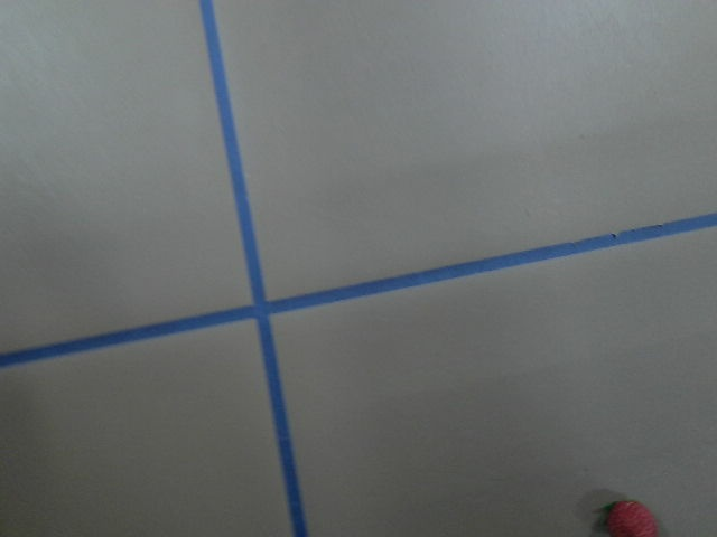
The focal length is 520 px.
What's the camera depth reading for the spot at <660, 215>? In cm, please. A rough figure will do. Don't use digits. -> thirty-nine centimetres
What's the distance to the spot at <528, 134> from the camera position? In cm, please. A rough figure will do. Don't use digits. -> thirty-nine centimetres
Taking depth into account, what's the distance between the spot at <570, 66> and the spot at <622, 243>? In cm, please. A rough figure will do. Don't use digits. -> fourteen centimetres
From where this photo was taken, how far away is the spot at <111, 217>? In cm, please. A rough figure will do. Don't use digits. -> thirty-eight centimetres
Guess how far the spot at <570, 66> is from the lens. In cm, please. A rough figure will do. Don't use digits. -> thirty-nine centimetres
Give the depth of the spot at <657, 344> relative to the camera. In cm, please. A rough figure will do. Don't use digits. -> thirty-eight centimetres
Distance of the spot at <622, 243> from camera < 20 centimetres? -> no
